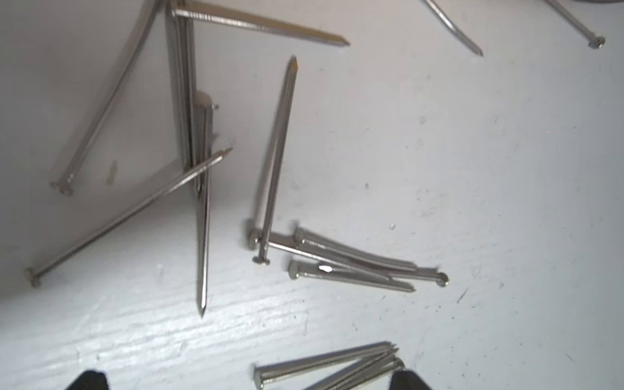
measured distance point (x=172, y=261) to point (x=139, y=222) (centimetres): 2
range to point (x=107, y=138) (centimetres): 11
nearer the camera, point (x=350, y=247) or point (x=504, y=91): point (x=350, y=247)
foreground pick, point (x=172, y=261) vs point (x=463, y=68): point (x=172, y=261)
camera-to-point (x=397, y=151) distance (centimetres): 18
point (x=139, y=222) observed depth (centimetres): 12
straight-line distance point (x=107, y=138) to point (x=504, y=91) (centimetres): 19
